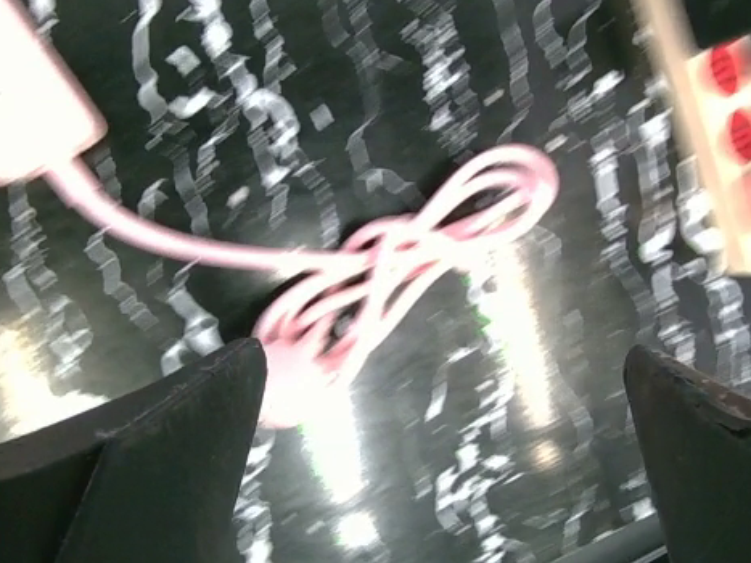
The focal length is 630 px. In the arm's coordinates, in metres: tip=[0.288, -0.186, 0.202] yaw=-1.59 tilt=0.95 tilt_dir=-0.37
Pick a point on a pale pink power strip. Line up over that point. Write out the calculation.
Pale pink power strip: at (18, 116)
Where the gripper would land: (296, 318)
Error right in the image ≈ -0.113 m
Error up in the image ≈ 0.081 m
Image right, in the arm's axes = (cos(yaw), sin(yaw)) = (cos(-1.59), sin(-1.59)) = (-0.019, -1.000)
Image up, in the arm's axes = (-sin(yaw), cos(yaw)) = (1.000, -0.019)
Move = error right * image right + error up * image up = -0.113 * (-0.019, -1.000) + 0.081 * (1.000, -0.019) = (0.083, 0.111) m
New position = tip + move = (0.288, -0.186) + (0.083, 0.111) = (0.371, -0.075) m
Distance to move = sqrt(0.083^2 + 0.111^2) = 0.139 m
Lined up to begin with (within 0.02 m)? 0.139 >= 0.02, so no
